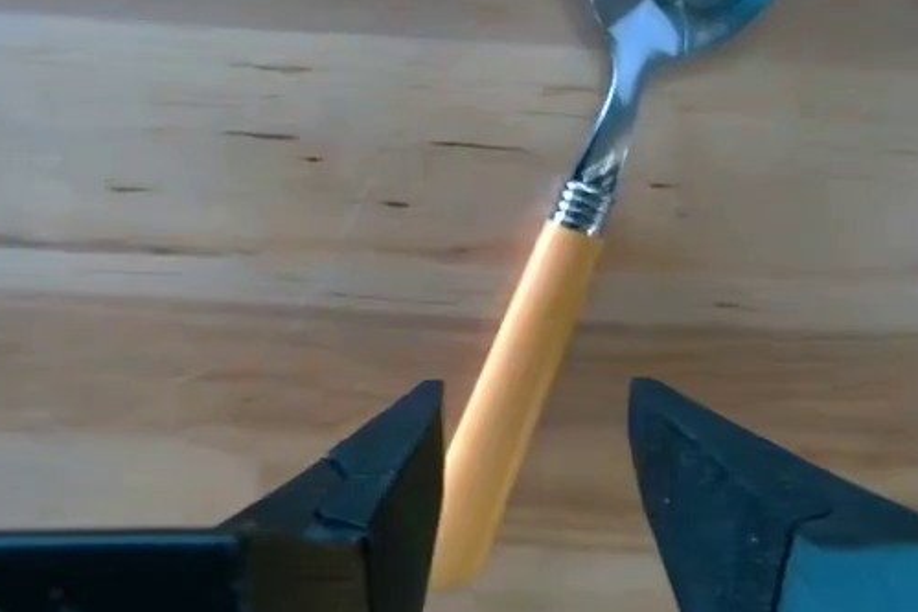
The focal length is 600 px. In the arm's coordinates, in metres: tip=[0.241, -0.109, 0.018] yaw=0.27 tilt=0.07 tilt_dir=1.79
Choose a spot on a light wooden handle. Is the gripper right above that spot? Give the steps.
Light wooden handle: pixel (490, 440)
Where the gripper would land: (535, 354)
Offset right in the image: about -0.009 m
Offset up in the image: about -0.019 m
Image right, in the arm's axes = (cos(yaw), sin(yaw)) = (cos(0.27), sin(0.27)) = (0.964, 0.267)
Image up, in the arm's axes = (-sin(yaw), cos(yaw)) = (-0.267, 0.964)
Move = offset right * image right + offset up * image up = -0.009 * (0.964, 0.267) + (-0.019) * (-0.267, 0.964) = (-0.004, -0.021) m
Goal = tip + move = (0.241, -0.109) + (-0.004, -0.021) = (0.237, -0.130) m
Distance to move = sqrt((-0.004)^2 + (-0.021)^2) = 0.021 m
Lined up (within 0.02 m)? 0.021 >= 0.02, so no
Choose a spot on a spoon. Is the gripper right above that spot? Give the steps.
Spoon: pixel (670, 11)
Where the gripper would land: (535, 354)
Offset right in the image: about 0.026 m
Offset up in the image: about 0.070 m
Image right, in the arm's axes = (cos(yaw), sin(yaw)) = (cos(0.27), sin(0.27)) = (0.964, 0.267)
Image up, in the arm's axes = (-sin(yaw), cos(yaw)) = (-0.267, 0.964)
Move = offset right * image right + offset up * image up = 0.026 * (0.964, 0.267) + 0.070 * (-0.267, 0.964) = (0.006, 0.074) m
Goal = tip + move = (0.241, -0.109) + (0.006, 0.074) = (0.247, -0.035) m
Distance to move = sqrt(0.006^2 + 0.074^2) = 0.074 m
Lined up (within 0.02 m)? 0.074 >= 0.02, so no
